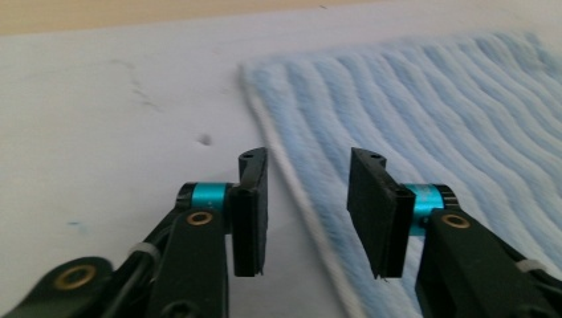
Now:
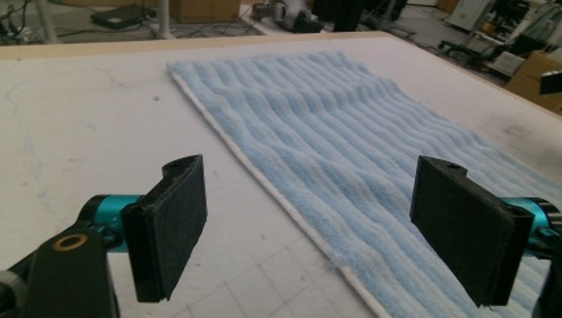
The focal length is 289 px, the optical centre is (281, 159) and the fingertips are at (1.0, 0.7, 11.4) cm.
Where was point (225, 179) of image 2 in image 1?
out of view
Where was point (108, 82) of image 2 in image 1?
[128, 96]
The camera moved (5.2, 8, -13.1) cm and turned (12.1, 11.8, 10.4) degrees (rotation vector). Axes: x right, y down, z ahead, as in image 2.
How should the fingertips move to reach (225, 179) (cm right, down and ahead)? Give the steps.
Match in image 1: out of view, so can't triangulate
Estimated depth ≈ 19.4 cm
Right of the camera = (x − centre x) × depth / focal length = (225 − 281) × 19.4 / 289 = -3.8 cm
Down from the camera = (y − centre y) × depth / focal length = (179 − 159) × 19.4 / 289 = 1.3 cm
Offset = (right, down, depth) − fingertips = (-3.8, 1.3, 19.4) − (1.0, 0.7, 11.4) = (-4.8, 0.6, 8.0) cm
If I closed now, would that point be between the fingertips? no
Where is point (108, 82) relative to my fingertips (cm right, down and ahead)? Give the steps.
Match in image 1: (128, 96)
Lens distortion: small
Without the rotation = (128, 96) rotated by (-12.1, -11.8, -10.4) degrees = (40, 191)
Disparity in y = 191 − 82 = 109 px
Pixels from centre = 191 − 159 = 32 px
Depth = (focal length × move down − pixels from centre × move ahead) / disparity = (289 × 8 − 32 × (-13.1)) / 109 = (2312 − (-419.2)) / 109 = 2731.2 / 109 = 25.1 cm
Right of the camera ≈ -15.3 cm
Down from the camera ≈ -6.7 cm
Offset = (right, down, depth) − fingertips = (-15.3, -6.7, 25.1) − (1.0, 0.7, 11.4) = (-16.3, -7.4, 13.7) cm
If I closed now, would that point be between the fingertips? no
